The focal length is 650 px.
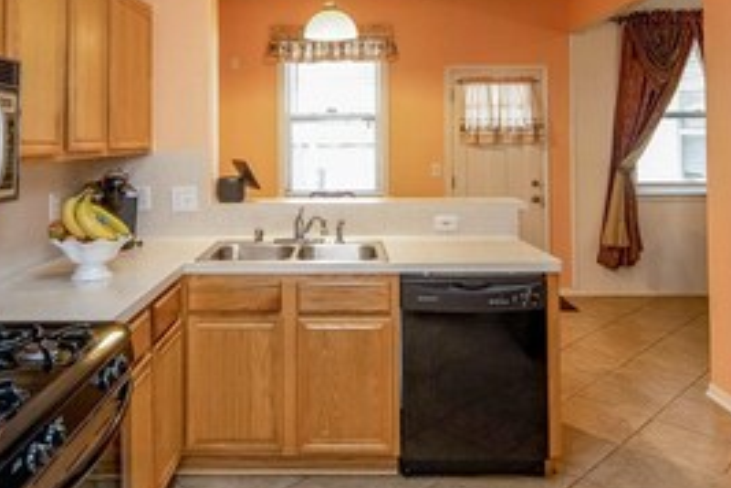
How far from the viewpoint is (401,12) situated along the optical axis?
215 inches

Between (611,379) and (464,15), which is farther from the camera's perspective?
(464,15)

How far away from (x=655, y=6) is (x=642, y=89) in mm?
711

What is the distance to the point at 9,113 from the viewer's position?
1.59 metres

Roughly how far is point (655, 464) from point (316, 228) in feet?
5.84

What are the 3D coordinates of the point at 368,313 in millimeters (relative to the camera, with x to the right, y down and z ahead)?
(-8, 254, 2703)

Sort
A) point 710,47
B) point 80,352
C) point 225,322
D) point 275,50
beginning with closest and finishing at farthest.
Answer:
point 80,352 → point 225,322 → point 710,47 → point 275,50

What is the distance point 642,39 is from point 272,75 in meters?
3.13

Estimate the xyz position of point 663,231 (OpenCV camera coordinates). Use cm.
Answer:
(252, -18, 585)

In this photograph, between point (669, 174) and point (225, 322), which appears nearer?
point (225, 322)

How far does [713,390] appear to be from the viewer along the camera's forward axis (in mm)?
3718

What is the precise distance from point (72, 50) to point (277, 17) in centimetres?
350

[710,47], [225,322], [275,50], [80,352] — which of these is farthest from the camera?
[275,50]

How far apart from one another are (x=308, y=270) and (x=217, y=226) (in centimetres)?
78

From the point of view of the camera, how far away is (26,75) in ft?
5.94

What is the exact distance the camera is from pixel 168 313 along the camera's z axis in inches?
95.7

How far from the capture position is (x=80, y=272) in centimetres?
228

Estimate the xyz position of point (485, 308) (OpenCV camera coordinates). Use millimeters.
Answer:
(460, 225, 2697)

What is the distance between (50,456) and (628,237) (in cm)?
526

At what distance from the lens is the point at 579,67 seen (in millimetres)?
5645

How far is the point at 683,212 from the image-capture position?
5.86 m

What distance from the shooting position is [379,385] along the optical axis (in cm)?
275
